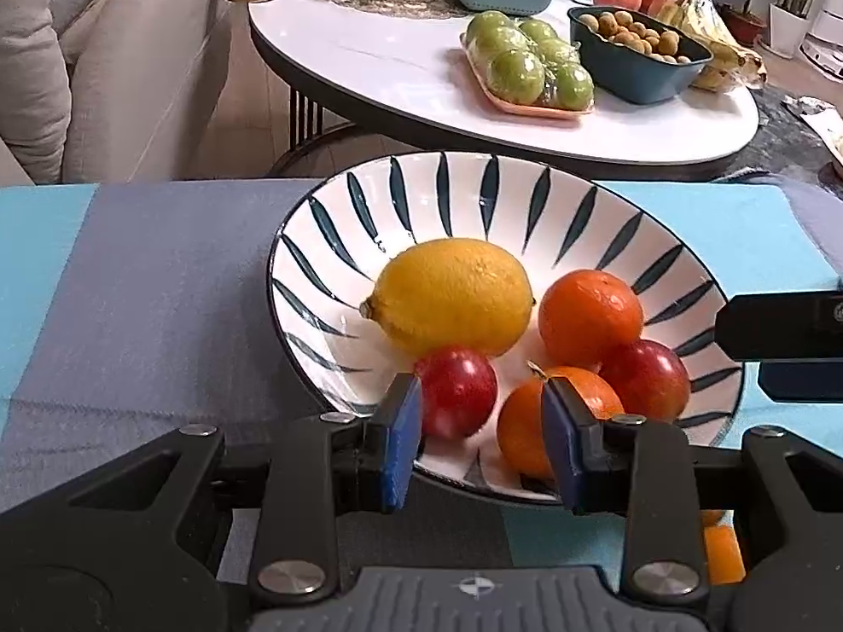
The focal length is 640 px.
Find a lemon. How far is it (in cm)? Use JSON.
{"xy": [444, 292], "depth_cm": 20.4}
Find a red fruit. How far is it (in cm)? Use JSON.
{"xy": [644, 373], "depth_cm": 20.2}
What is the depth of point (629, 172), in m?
0.649
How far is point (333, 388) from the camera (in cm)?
19.2
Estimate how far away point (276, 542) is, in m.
0.066
